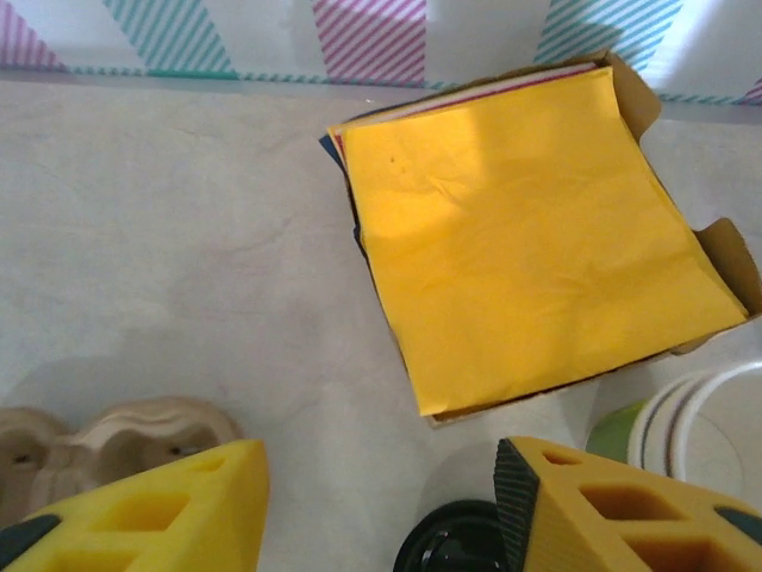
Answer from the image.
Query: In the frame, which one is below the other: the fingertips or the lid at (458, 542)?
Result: The lid at (458, 542)
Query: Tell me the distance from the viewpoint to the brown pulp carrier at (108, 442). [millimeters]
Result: Around 282 millimetres
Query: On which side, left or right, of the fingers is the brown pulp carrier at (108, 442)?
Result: Left
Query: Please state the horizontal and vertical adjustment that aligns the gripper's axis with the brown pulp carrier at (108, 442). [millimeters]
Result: Left by 164 millimetres / down by 136 millimetres
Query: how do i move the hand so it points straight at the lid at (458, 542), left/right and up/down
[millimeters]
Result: Right by 44 millimetres / down by 167 millimetres
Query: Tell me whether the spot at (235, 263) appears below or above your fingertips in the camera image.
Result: Above
